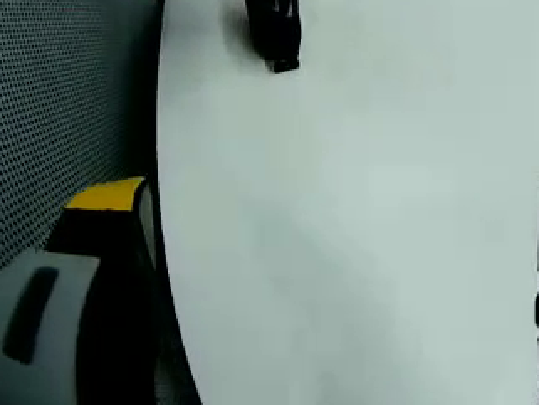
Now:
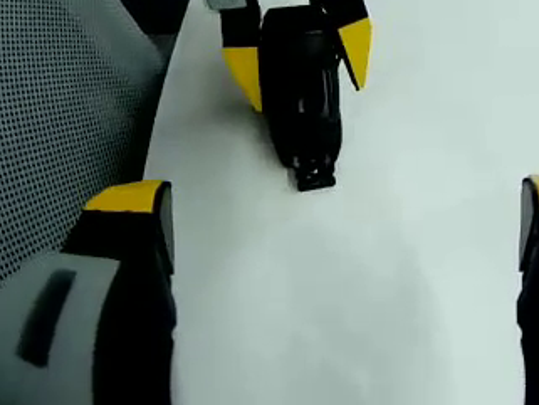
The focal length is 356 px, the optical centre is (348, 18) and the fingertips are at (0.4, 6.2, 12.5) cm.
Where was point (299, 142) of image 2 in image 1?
[273, 41]
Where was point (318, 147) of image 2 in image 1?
[287, 48]
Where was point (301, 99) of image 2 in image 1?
out of view
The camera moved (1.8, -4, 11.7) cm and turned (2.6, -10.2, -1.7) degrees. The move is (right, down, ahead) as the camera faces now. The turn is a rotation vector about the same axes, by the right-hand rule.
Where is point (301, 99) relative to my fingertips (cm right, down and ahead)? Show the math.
Same point in image 1: out of view, so can't triangulate
Depth: about 19.7 cm
Right of the camera: about -2.7 cm
Down from the camera: about 4.6 cm
From the fingertips = (right, down, depth) - fingertips = (-2.7, 4.6, 19.7) - (0.4, 6.2, 12.5) = (-3.1, -1.6, 7.2) cm
Is that point where the fingertips would close? no
